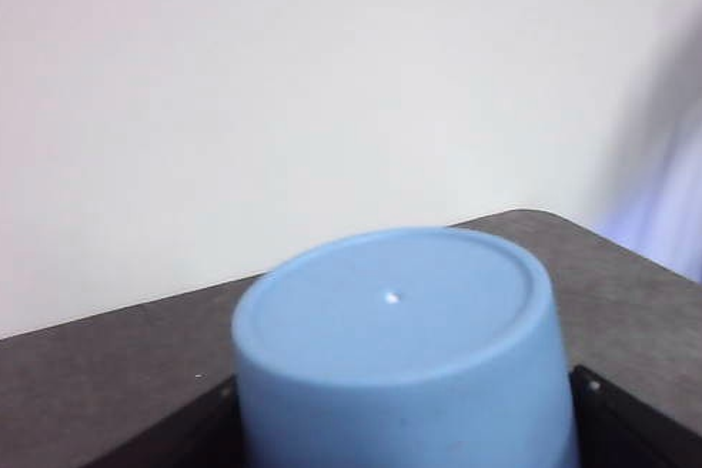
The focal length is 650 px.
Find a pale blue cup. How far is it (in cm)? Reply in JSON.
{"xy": [405, 401], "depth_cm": 9.1}
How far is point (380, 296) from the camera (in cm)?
10.9
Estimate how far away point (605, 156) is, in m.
0.958
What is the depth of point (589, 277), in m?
0.774
